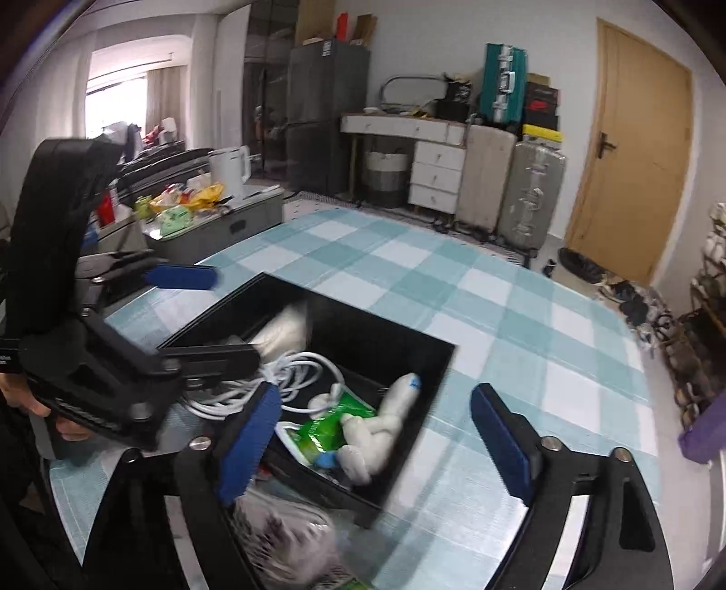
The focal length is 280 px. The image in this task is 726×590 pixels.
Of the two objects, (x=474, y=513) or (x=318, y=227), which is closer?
(x=474, y=513)

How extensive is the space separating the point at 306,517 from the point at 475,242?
1.779 metres

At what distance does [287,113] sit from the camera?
1892 mm

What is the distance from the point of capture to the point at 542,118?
117.5 cm

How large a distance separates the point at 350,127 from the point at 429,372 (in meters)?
2.145

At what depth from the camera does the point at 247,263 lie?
0.384m

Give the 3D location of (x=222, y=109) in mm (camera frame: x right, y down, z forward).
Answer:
(-1743, -2327, 2137)

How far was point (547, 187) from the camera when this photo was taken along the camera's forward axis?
4.298ft

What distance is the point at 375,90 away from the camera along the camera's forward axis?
182.5 cm

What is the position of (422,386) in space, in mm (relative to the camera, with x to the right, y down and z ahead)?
(34, 53, 201)

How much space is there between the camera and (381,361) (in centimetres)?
21.3

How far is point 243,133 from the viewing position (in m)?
2.248

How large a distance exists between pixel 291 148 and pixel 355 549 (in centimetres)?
264.2

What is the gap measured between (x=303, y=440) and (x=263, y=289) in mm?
132

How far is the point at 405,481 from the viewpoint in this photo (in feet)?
0.559

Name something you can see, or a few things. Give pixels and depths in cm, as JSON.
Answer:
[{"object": "plush toy", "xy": [376, 431], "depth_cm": 16.0}, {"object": "green packet", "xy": [331, 425], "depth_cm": 17.8}]

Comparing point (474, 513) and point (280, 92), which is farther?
point (280, 92)

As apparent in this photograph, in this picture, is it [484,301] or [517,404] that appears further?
[484,301]
